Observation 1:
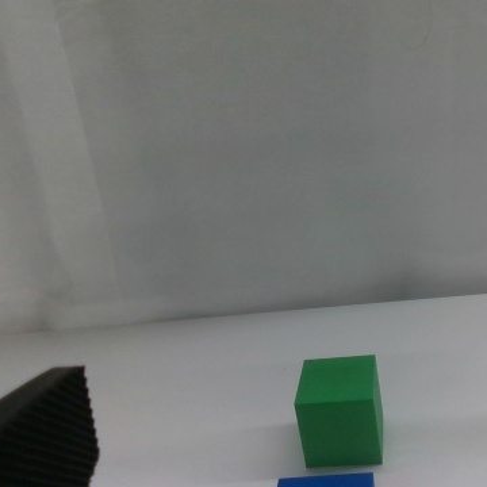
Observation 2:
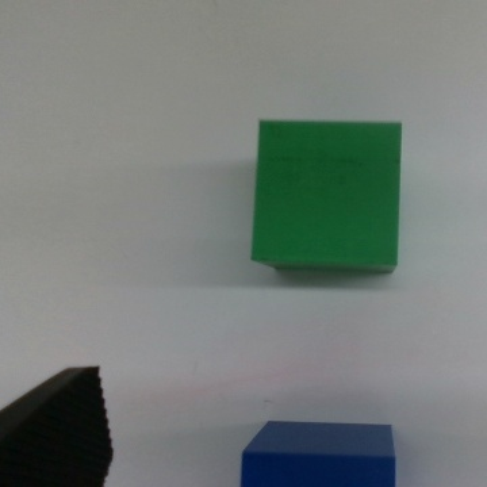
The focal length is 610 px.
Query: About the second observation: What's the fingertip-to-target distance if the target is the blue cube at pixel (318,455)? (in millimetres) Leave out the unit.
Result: 83
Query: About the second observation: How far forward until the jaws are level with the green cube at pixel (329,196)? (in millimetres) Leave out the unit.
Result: 93
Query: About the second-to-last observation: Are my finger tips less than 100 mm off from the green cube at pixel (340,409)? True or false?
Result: False
